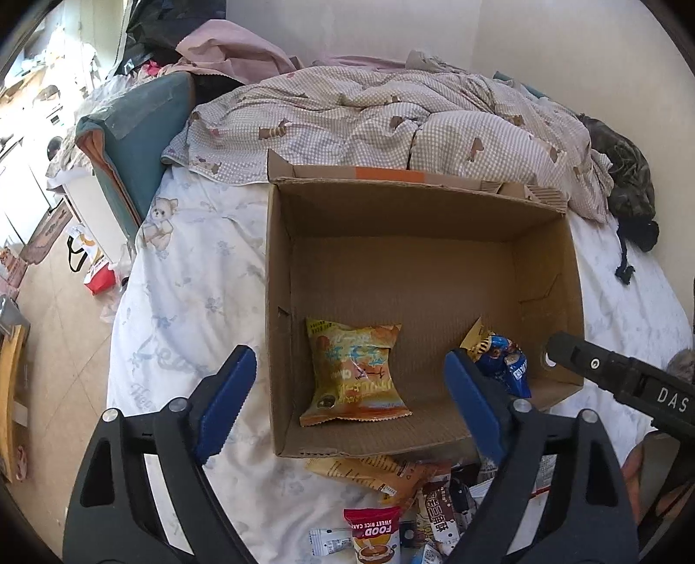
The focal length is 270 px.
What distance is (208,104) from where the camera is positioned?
20.96 inches

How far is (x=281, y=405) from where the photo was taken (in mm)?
166

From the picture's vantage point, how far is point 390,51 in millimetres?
1048

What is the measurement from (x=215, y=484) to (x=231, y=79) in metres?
0.912

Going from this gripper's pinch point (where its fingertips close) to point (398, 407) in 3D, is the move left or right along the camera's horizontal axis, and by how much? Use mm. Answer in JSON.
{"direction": "right", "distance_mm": 41}

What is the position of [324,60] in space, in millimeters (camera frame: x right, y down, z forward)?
(-122, -1062, 982)

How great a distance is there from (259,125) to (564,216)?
0.552m

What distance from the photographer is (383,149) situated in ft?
1.455

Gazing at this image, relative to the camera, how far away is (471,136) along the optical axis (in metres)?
0.379

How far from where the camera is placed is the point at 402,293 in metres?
0.265

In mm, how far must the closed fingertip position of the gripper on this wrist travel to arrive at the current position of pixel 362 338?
87

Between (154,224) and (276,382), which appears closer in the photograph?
(276,382)

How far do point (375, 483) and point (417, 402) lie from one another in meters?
0.091

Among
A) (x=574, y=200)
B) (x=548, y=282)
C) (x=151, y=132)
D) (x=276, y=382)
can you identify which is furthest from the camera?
(x=574, y=200)

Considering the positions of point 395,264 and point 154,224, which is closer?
point 395,264

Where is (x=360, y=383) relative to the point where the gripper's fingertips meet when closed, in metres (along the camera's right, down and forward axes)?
(0.009, 0.046, 0.065)

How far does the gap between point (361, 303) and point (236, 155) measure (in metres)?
0.419

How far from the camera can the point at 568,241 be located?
0.200m

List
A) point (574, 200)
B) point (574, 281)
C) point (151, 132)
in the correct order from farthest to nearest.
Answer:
point (574, 200) > point (151, 132) > point (574, 281)

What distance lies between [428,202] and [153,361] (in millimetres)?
319

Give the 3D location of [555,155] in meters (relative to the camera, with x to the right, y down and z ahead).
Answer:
(0.381, -0.227, 0.346)

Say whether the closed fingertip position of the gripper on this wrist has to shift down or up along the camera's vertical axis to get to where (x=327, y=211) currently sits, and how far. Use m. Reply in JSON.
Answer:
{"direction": "up", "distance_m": 0.089}

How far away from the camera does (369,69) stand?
1004mm

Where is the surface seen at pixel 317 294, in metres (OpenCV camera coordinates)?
(-0.031, 0.015, 0.255)

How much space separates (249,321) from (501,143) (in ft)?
1.534

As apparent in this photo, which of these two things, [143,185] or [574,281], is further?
[143,185]

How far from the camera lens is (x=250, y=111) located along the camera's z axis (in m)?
0.480
